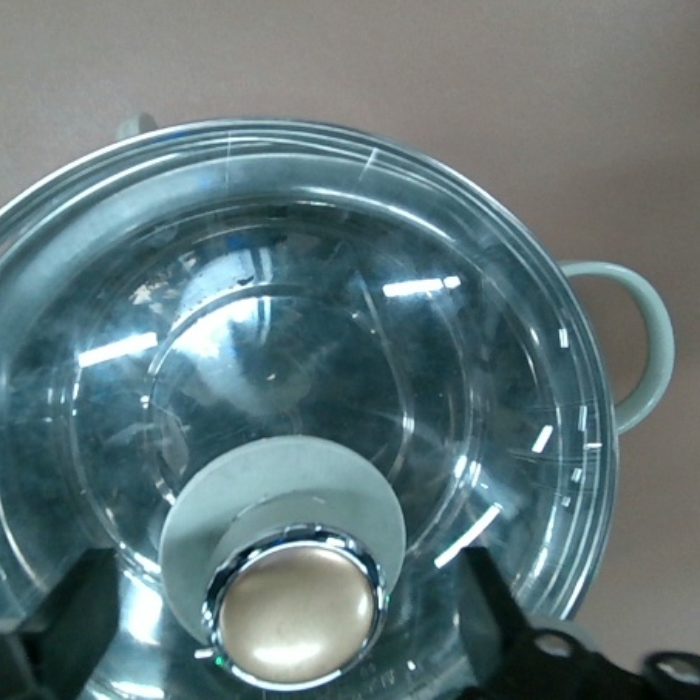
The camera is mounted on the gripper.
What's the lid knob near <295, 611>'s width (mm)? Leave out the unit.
37
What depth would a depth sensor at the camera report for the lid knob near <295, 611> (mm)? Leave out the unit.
138
